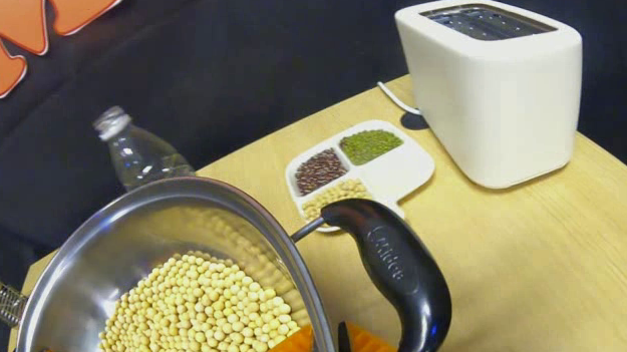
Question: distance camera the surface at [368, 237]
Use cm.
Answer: About 10.4 cm.

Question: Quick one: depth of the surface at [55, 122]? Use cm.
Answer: About 46.6 cm.

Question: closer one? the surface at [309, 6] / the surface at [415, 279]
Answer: The surface at [415, 279].

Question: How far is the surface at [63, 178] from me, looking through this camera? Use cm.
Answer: About 52.2 cm.

